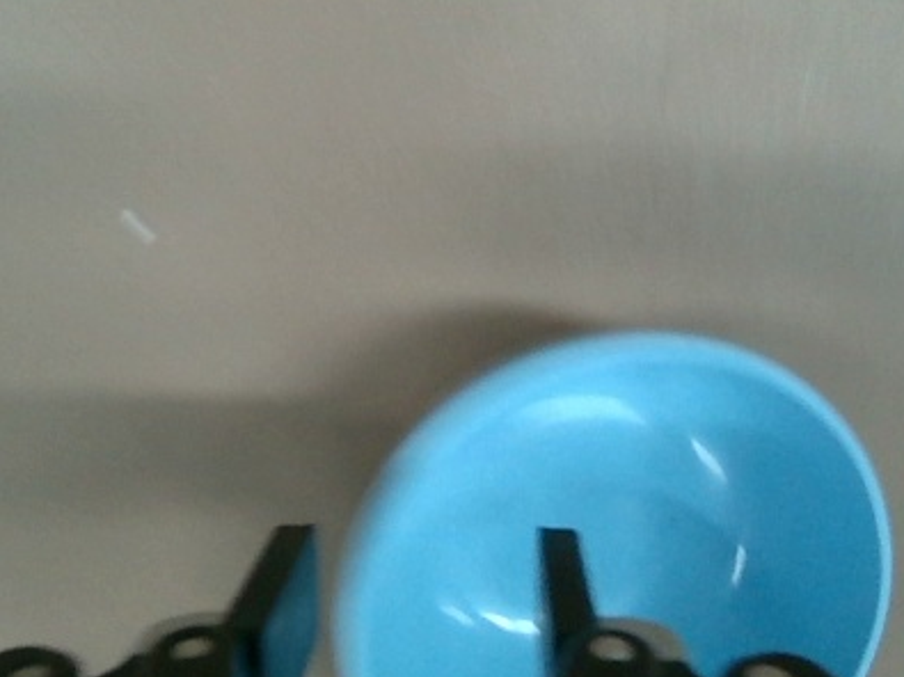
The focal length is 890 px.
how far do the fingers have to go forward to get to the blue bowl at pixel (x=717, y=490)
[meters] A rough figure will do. 0.07 meters
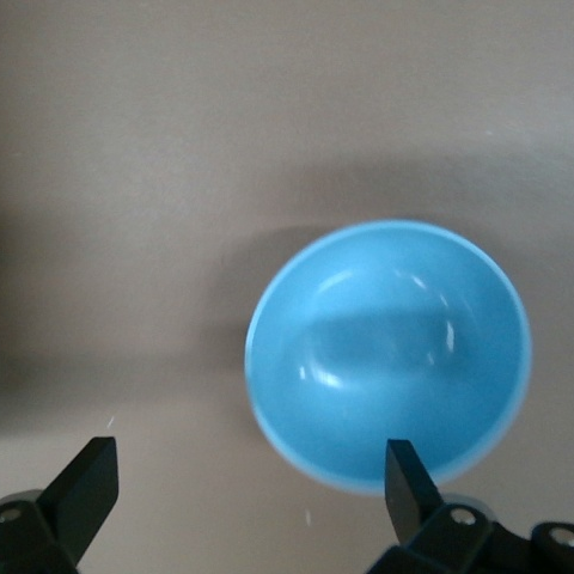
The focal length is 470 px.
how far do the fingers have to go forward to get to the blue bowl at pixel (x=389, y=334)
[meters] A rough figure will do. 0.09 meters
